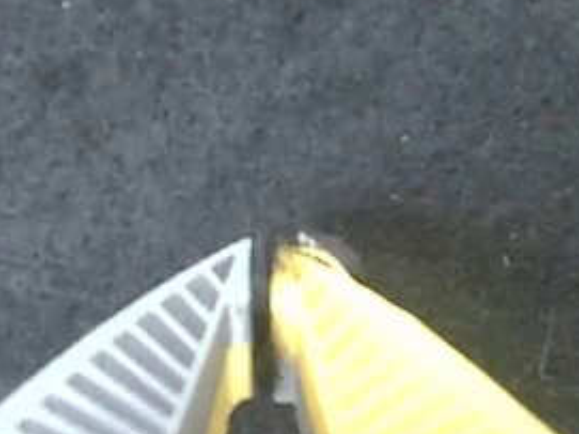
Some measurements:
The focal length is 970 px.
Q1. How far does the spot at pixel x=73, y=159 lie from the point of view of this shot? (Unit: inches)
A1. 5.2 inches

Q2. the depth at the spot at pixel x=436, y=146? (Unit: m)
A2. 0.129 meters

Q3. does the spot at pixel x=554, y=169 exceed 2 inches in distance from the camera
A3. Yes

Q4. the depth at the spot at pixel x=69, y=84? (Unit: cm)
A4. 12.9 centimeters

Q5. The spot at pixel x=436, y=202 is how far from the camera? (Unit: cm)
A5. 13.1 centimeters

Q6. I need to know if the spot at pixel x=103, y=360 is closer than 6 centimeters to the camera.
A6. No

